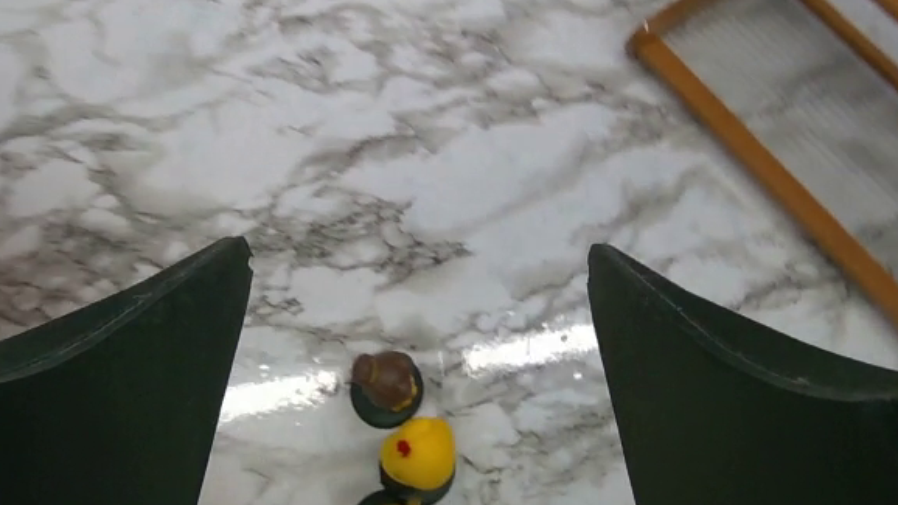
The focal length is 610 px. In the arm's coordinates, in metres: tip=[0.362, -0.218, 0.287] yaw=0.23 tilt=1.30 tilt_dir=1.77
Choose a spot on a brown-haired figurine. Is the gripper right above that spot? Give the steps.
Brown-haired figurine: at (386, 379)
Where the gripper would land: (381, 373)
Offset right in the picture ≈ 0.002 m
Offset up in the picture ≈ -0.004 m
Picture right, in the arm's axes = (cos(yaw), sin(yaw)) = (cos(0.23), sin(0.23)) = (0.974, 0.228)
Picture up, in the arm's axes = (-sin(yaw), cos(yaw)) = (-0.228, 0.974)
Move = offset right · picture right + offset up · picture up = 0.002 · (0.974, 0.228) + (-0.004) · (-0.228, 0.974) = (0.003, -0.003) m
New position = tip + move = (0.362, -0.218) + (0.003, -0.003) = (0.365, -0.221) m
Distance to move = √(0.003² + (-0.003)²) = 0.004 m
Lined up (within 0.02 m)? 0.004 < 0.02, so yes
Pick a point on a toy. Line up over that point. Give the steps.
Toy: at (417, 452)
Where the gripper would land: (381, 373)
Offset right in the picture ≈ 0.020 m
Offset up in the picture ≈ -0.041 m
Picture right, in the arm's axes = (cos(yaw), sin(yaw)) = (cos(0.23), sin(0.23)) = (0.974, 0.228)
Picture up, in the arm's axes = (-sin(yaw), cos(yaw)) = (-0.228, 0.974)
Move = offset right · picture right + offset up · picture up = 0.020 · (0.974, 0.228) + (-0.041) · (-0.228, 0.974) = (0.029, -0.035) m
New position = tip + move = (0.362, -0.218) + (0.029, -0.035) = (0.391, -0.253) m
Distance to move = √(0.029² + (-0.035)²) = 0.045 m
Lined up before the move (within 0.02 m)? 0.045 ≥ 0.02, so no
